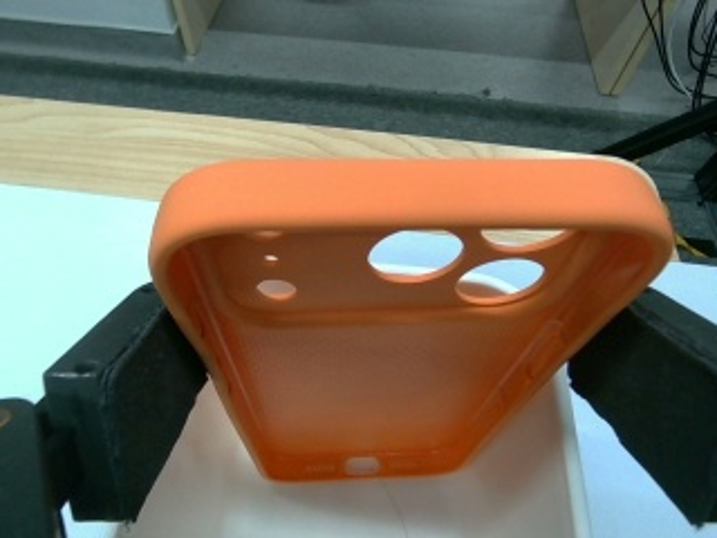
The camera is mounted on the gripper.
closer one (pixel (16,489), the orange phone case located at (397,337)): pixel (16,489)
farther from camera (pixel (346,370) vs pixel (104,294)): pixel (104,294)
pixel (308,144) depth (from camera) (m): 0.315
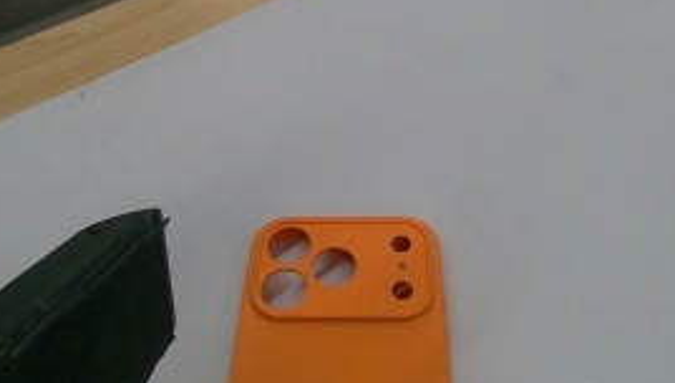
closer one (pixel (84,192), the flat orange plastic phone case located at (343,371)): flat orange plastic phone case located at (343,371)
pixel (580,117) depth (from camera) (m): 0.268
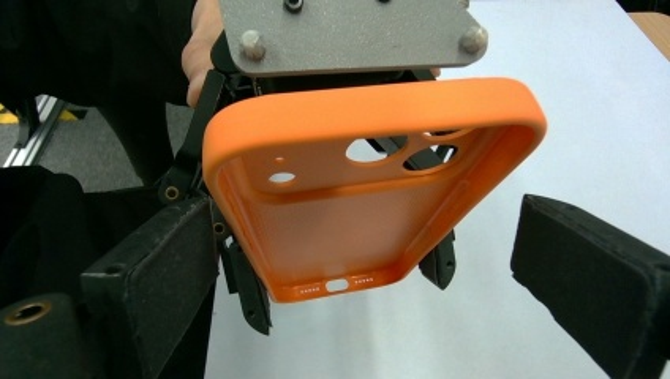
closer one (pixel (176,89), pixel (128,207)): pixel (176,89)
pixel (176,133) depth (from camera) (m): 1.121
